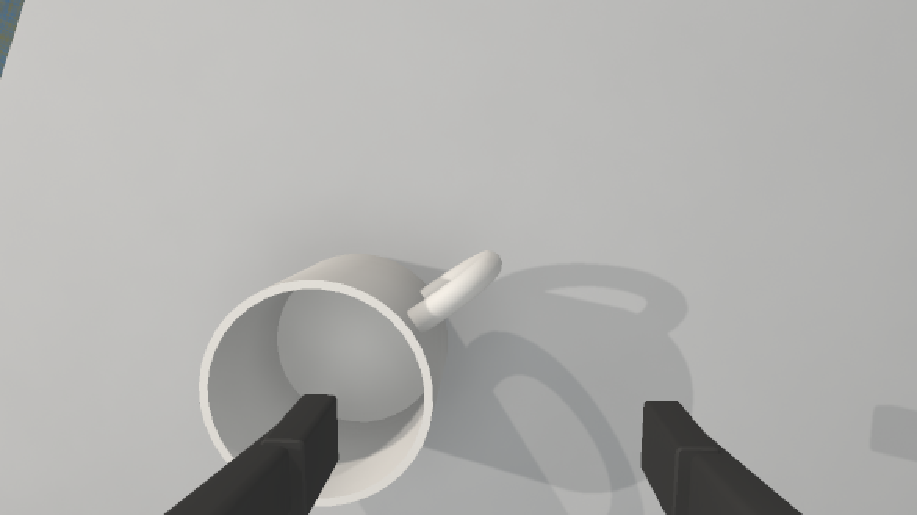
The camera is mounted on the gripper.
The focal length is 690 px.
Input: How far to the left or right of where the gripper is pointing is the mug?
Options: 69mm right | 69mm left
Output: 69mm left
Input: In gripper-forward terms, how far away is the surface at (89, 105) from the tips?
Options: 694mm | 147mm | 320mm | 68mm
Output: 147mm
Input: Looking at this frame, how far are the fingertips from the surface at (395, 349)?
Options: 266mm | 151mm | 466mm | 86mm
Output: 151mm
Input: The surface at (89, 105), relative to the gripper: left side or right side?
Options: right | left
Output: left
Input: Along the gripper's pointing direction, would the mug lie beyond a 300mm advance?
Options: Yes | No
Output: No
